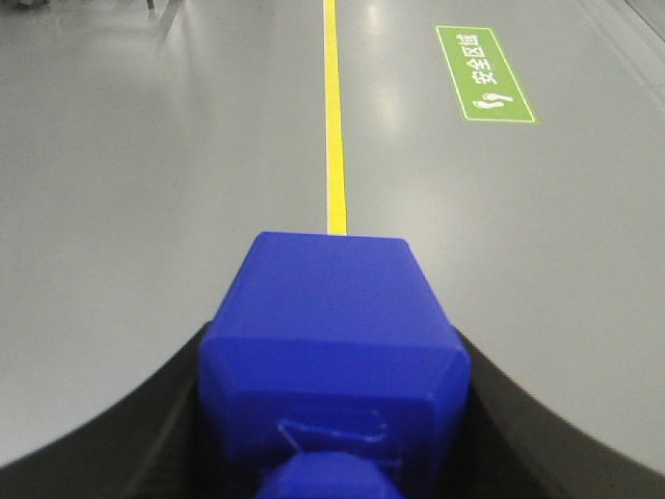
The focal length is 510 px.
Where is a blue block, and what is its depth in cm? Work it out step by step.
Pixel: (334, 352)
Edge pixels: (201, 349), (469, 374)
Span in the image = sqrt((469 - 201)^2 + (374 - 349)^2) = 269 px
True span ≈ 5.1 cm
Depth = focal length * true span / span in the image = 510 * 5.1 / 269 = 9.7 cm
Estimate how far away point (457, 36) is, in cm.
239.7
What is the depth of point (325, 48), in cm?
223.8
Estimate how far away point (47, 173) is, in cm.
157.3
